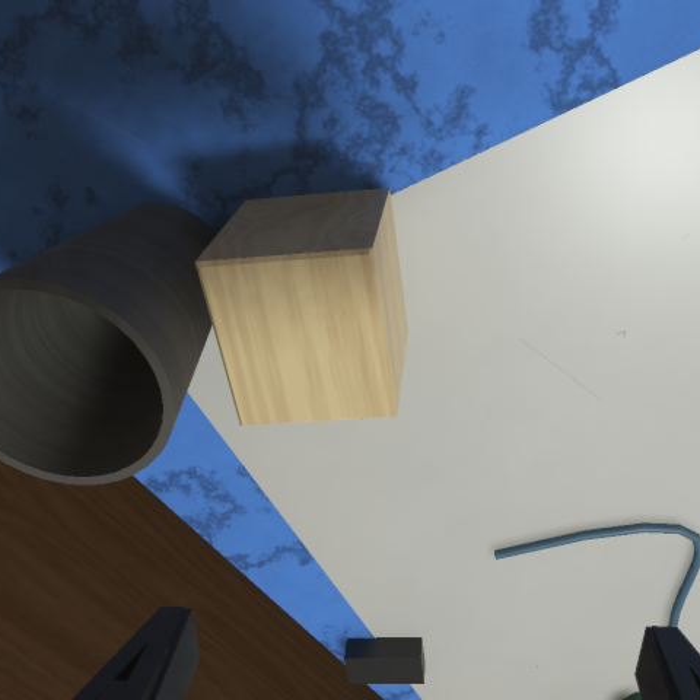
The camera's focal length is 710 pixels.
| the cup at (72, 360) left/right of gripper | Left |
| required lateral move for the block at (385, 661) | Left |
| pixel (371, 91) or the block at (309, 306) nearest fingertips | The block at (309, 306) |
| wrist frame vert delta from the gripper's centerline to the block at (385, 661) | 21 cm down |
| Wrist image vertical direction from the tool axis for pixel (324, 40) | Up |
